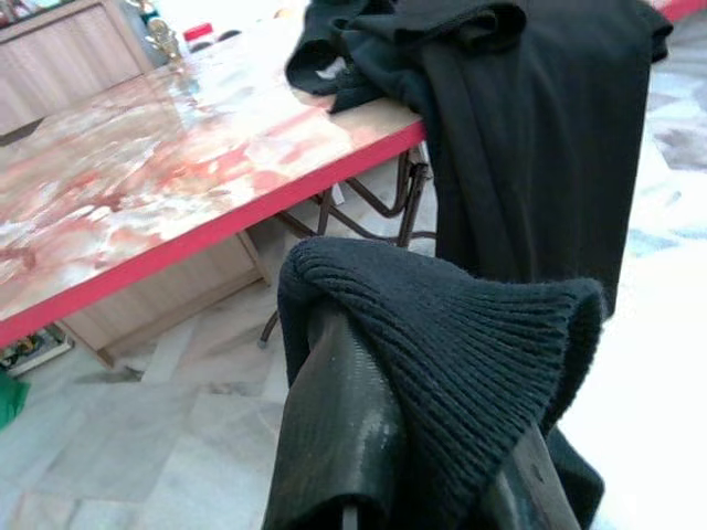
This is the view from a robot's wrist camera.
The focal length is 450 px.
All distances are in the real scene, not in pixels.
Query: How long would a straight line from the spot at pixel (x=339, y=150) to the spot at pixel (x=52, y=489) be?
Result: 1222 millimetres.
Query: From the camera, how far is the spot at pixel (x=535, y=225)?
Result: 372 millimetres.
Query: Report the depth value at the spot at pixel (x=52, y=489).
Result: 1088 millimetres.
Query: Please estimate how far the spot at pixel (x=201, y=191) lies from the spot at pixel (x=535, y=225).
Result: 277 millimetres.
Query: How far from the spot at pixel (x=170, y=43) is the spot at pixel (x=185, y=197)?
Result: 1294 millimetres.
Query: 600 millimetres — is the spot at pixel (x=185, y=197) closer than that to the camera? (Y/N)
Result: Y.
